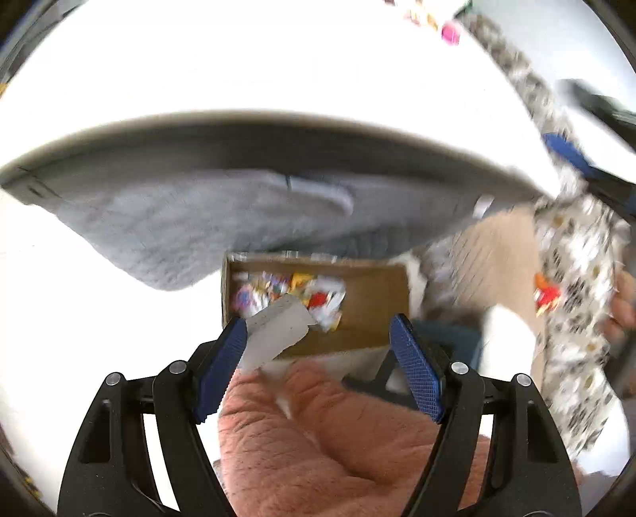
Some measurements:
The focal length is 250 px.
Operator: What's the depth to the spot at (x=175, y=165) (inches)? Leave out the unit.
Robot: 5.2
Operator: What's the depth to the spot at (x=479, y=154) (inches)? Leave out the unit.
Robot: 5.9
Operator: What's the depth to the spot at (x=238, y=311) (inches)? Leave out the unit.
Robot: 26.7
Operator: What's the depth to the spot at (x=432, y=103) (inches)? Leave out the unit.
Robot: 5.3
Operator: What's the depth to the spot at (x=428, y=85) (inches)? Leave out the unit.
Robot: 5.5
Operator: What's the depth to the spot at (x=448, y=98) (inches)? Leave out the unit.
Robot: 5.8
